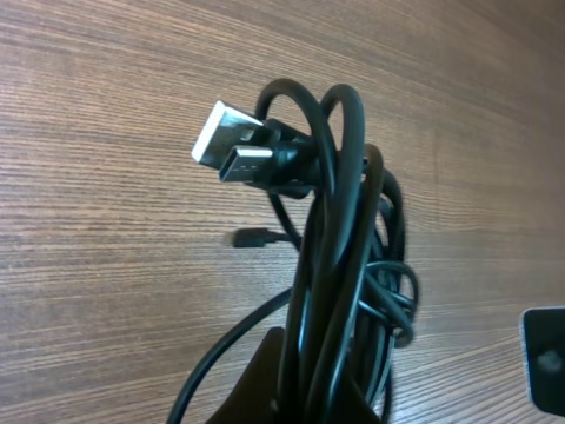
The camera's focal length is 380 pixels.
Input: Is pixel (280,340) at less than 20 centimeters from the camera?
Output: Yes
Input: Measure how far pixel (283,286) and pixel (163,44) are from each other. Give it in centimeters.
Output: Roughly 17.6 centimeters in a straight line.
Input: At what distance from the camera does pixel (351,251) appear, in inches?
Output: Roughly 3.1 inches.
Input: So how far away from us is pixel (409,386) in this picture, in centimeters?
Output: Looks like 31.6 centimeters.
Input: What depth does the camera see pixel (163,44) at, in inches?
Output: Estimated at 9.6 inches.
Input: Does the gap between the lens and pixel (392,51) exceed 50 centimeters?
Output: No
